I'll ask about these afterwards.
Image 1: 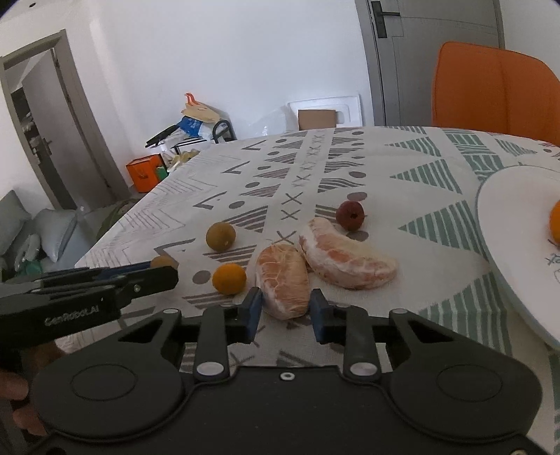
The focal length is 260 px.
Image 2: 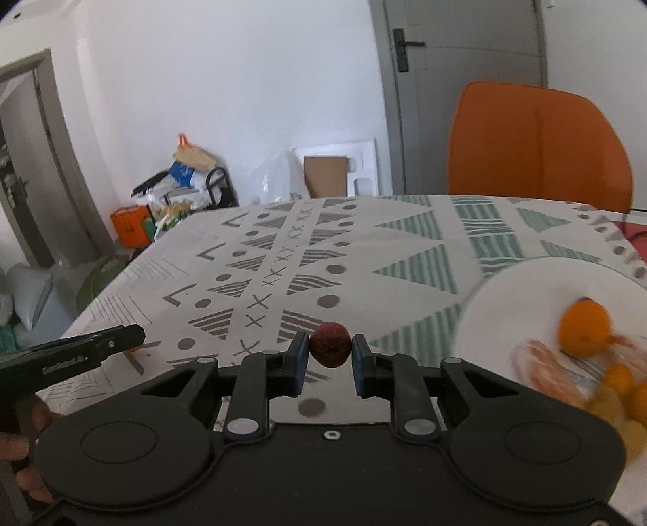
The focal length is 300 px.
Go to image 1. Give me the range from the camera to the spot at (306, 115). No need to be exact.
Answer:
I'd estimate 1.53 meters.
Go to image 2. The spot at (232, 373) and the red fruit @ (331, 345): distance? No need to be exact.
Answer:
I'd say 0.05 meters.
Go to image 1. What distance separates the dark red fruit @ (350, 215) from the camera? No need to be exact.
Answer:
It's 0.21 meters away.
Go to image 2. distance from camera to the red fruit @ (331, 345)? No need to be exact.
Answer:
The depth is 0.12 meters.
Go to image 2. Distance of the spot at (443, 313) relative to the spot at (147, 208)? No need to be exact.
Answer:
Approximately 2.26 meters.
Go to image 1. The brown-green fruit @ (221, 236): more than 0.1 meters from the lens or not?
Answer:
yes
